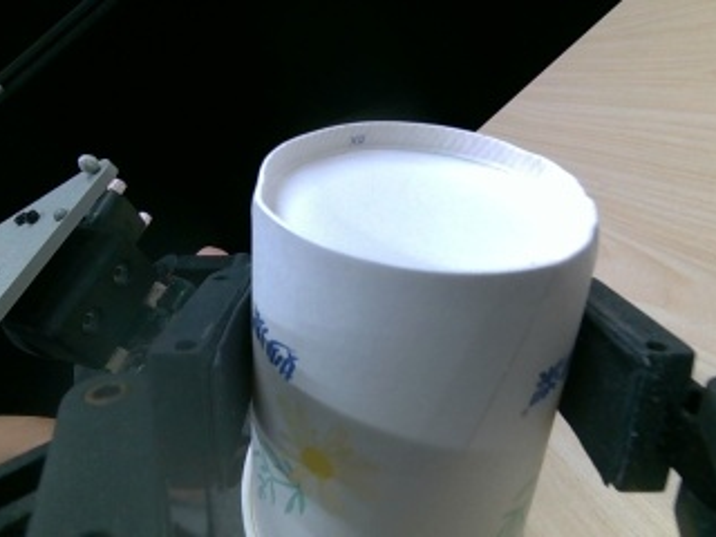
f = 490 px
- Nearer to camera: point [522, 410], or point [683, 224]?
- point [522, 410]
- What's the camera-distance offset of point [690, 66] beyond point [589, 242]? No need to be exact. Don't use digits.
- thirty centimetres
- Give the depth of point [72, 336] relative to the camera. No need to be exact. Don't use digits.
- fifteen centimetres
